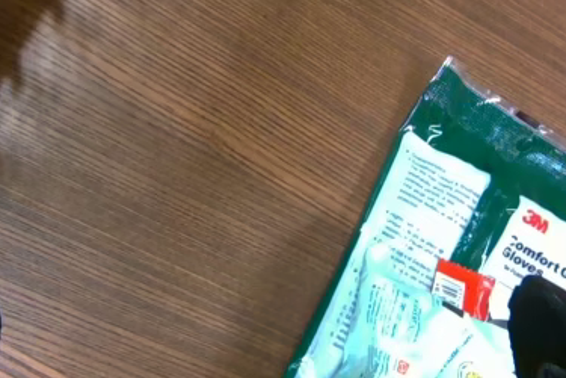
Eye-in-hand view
1. Depth of the packet at pixel (492, 200) from the viewer, in centimetres? Answer in JSON.
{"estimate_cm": 26.0}
2. What lateral offset do the fingertips have to make up to be aligned with the packet at pixel (492, 200), in centimetres? Answer in JSON. Use signs: + is right.
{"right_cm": 12.8}
